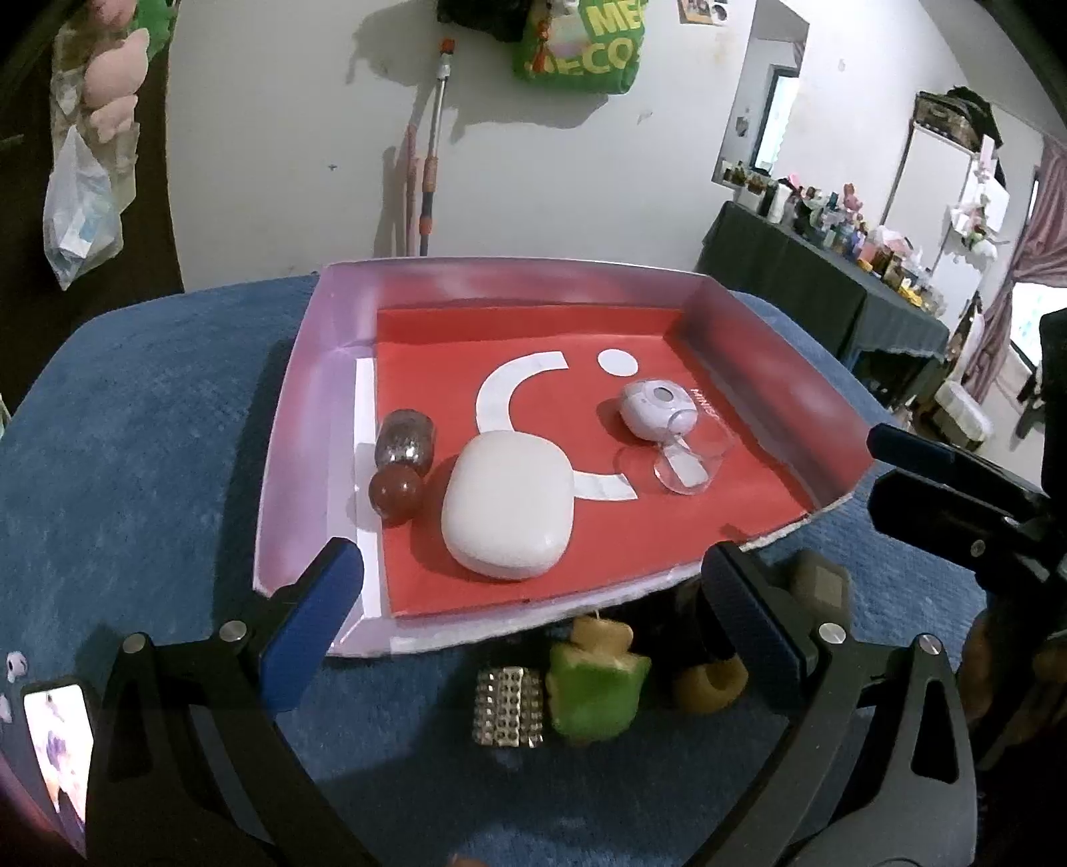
Query: For a person standing opposite the camera and facing it, which side of the lilac round gadget is the red-brown cap located at x=401, y=467 on from their point of view, right or left?
Result: right
Query: After releasing the lilac round gadget, which way in the camera image should the wrist move to get to the red-brown cap located at x=401, y=467, left or right?
Result: left
